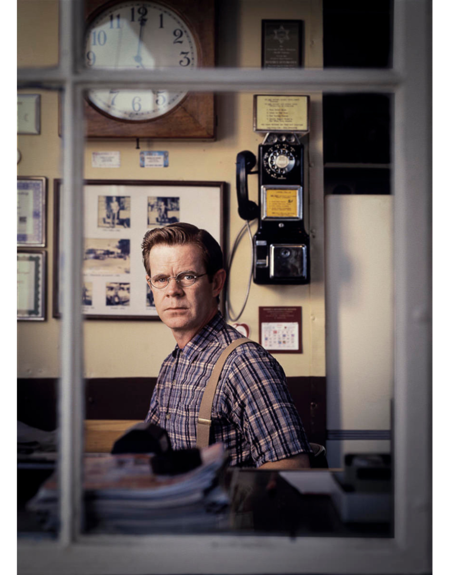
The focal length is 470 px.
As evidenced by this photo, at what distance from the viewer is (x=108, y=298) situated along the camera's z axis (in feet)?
8.38

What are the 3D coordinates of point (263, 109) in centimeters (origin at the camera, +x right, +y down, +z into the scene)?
(20, -93, 248)

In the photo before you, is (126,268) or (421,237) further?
(126,268)

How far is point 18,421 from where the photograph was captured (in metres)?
2.21

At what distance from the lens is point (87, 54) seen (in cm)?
242

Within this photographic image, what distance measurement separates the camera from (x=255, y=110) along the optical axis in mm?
2484

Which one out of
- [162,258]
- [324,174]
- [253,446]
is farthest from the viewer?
[324,174]

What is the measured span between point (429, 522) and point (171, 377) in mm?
1052

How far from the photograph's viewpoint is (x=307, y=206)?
2.55 metres

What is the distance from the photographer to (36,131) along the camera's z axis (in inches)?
100

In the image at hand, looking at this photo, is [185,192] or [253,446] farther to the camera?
[185,192]

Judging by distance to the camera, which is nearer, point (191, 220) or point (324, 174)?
point (191, 220)

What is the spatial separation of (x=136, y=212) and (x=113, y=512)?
1.89m

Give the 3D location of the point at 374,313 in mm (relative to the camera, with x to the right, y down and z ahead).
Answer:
(804, 140, 2549)

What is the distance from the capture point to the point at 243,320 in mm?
2551

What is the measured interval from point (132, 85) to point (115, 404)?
1.95 metres

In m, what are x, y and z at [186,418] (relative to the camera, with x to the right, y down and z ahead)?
(-0.12, 0.43, 1.56)

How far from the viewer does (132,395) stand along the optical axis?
2533mm

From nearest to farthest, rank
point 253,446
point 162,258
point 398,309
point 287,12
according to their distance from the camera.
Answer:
point 398,309 → point 253,446 → point 162,258 → point 287,12

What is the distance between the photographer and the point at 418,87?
867 mm

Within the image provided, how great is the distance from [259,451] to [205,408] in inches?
8.3

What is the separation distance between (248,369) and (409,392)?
71 cm

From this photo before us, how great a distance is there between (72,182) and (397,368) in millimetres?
681
